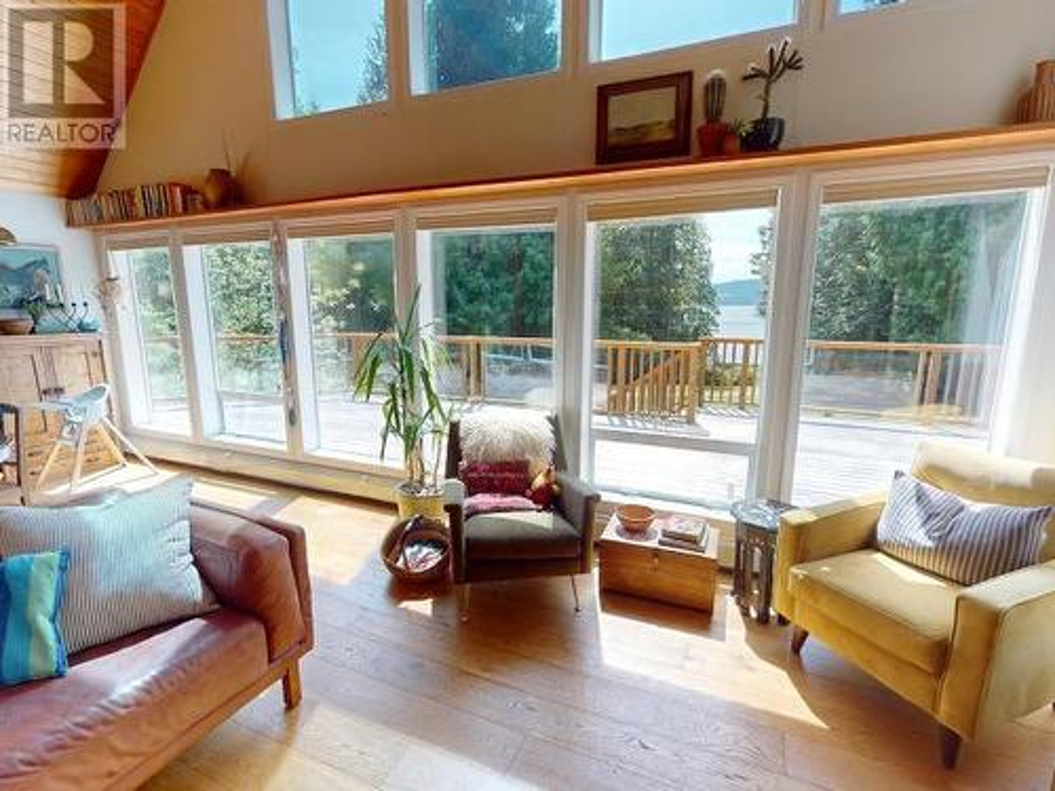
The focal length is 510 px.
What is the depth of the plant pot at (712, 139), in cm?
219.7
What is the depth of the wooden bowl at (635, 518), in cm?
242.8
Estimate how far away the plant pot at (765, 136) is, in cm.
212.7
